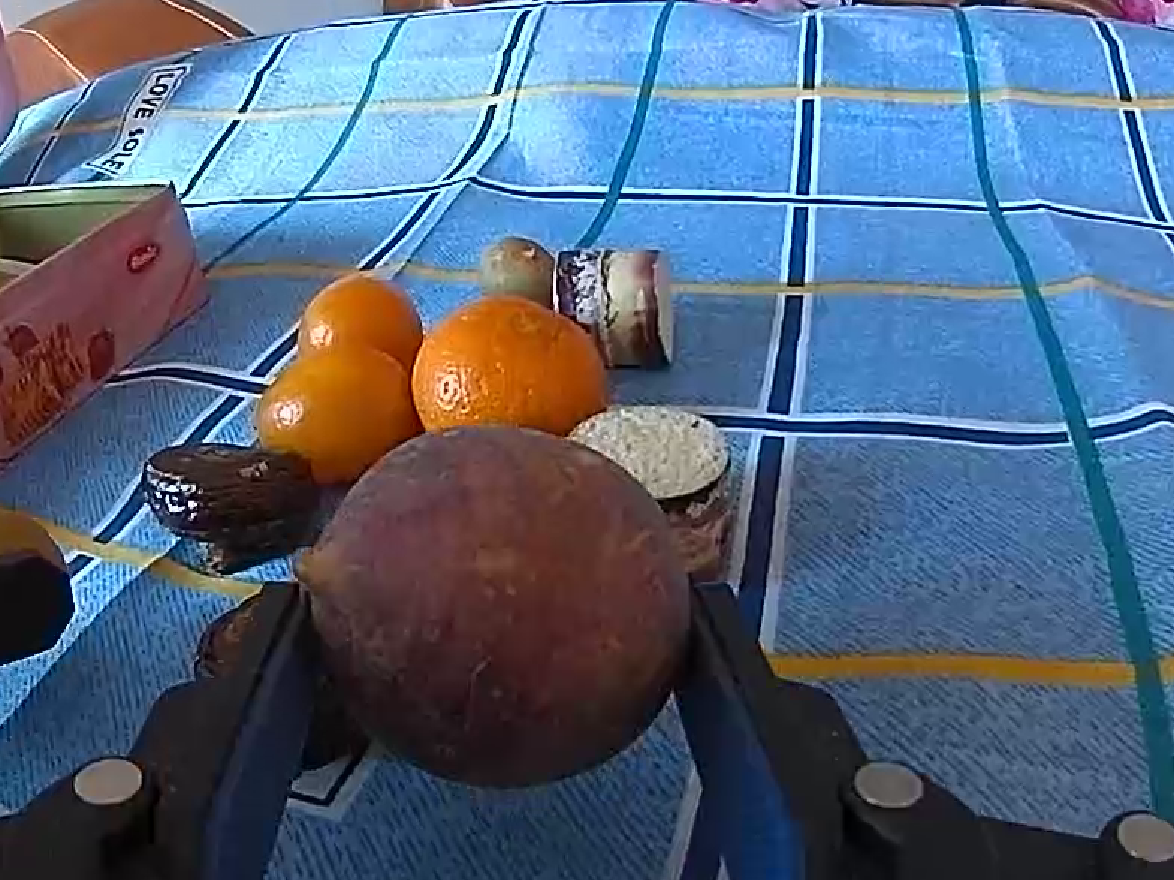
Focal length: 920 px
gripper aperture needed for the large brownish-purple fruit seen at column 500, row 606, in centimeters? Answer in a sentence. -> From the image, the width of the large brownish-purple fruit seen at column 500, row 606 is estimated at 4.4 cm.
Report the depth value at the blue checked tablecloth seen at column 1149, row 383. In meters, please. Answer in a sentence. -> Measured from the camera, the blue checked tablecloth seen at column 1149, row 383 is 0.201 m away.
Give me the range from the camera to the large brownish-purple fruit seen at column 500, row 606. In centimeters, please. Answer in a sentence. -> Looking through the camera, the large brownish-purple fruit seen at column 500, row 606 is about 9.6 cm away.
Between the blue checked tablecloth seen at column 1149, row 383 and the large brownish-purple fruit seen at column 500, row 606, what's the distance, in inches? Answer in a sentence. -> The blue checked tablecloth seen at column 1149, row 383 and the large brownish-purple fruit seen at column 500, row 606 are 8.1 in apart.
